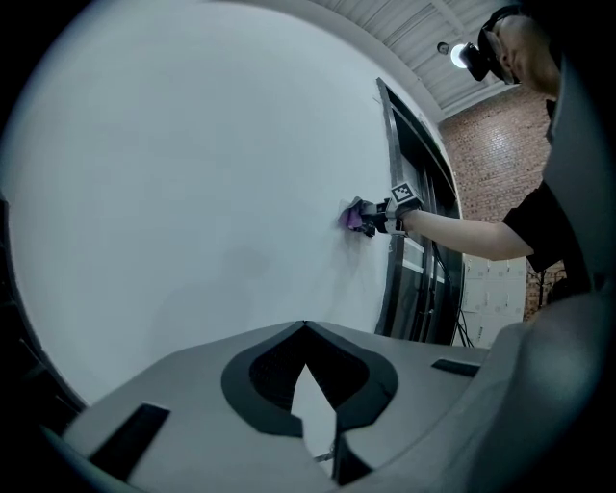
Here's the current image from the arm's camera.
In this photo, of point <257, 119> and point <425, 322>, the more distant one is point <425, 322>.
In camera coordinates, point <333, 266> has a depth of 44 centimeters.
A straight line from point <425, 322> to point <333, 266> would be 125 centimeters long.
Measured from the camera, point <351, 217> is 47 centimeters away.
